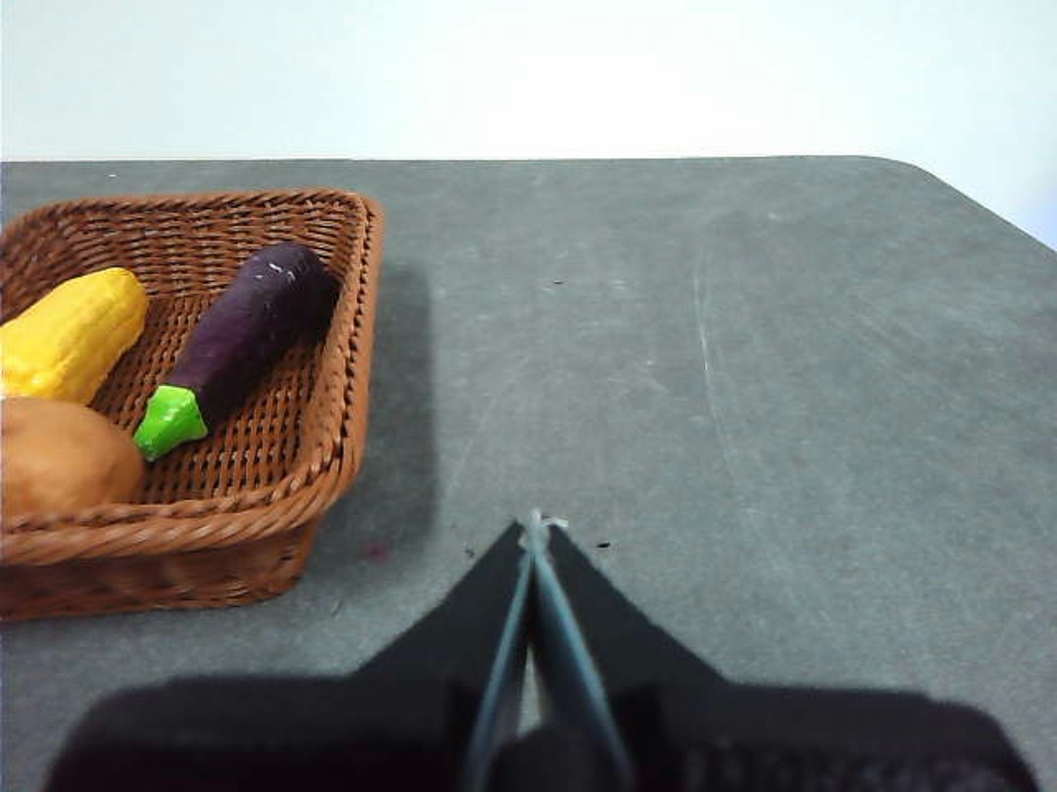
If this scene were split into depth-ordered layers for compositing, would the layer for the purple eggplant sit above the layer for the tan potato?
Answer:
no
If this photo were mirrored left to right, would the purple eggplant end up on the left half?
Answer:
no
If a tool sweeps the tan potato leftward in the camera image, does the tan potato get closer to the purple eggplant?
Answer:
no
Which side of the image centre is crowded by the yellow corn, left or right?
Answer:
left
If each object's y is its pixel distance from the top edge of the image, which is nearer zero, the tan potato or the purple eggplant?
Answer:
the purple eggplant
